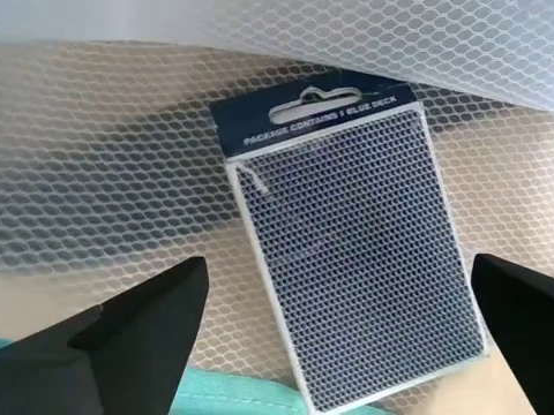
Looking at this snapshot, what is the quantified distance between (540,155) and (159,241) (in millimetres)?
150

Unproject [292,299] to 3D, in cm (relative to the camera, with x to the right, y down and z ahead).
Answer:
(0.6, 3.2, 13.0)

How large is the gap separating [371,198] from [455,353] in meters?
0.065

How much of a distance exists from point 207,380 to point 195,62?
0.116 metres

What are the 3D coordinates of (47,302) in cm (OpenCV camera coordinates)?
(-8.0, 3.3, 13.7)

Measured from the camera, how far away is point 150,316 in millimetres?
77

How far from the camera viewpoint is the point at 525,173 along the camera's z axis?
0.140 metres

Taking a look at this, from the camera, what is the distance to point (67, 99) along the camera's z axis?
0.445 feet

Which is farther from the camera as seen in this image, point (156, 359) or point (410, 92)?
point (410, 92)

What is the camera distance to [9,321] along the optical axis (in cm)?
13.7

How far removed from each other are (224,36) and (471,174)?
106 mm

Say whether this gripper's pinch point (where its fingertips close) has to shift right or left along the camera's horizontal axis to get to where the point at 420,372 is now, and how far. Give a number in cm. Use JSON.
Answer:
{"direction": "right", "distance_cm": 3.2}

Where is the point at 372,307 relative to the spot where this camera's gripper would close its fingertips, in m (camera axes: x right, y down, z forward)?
(0.014, 0.016, 0.022)

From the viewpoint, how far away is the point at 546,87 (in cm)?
13.7

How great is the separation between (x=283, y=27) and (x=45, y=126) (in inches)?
3.55

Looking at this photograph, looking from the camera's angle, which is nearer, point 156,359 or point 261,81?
point 156,359

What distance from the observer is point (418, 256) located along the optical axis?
131mm

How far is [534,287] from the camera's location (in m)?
0.077

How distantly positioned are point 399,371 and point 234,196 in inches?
3.37

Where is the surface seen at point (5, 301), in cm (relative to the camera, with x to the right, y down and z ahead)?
(-9.4, 3.3, 13.7)

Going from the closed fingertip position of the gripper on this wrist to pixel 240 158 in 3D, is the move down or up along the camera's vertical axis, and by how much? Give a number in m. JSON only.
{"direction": "up", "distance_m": 0.036}

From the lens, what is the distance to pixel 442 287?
131 mm

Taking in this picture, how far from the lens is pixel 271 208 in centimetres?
13.0

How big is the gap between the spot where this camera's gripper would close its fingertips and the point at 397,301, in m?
0.036
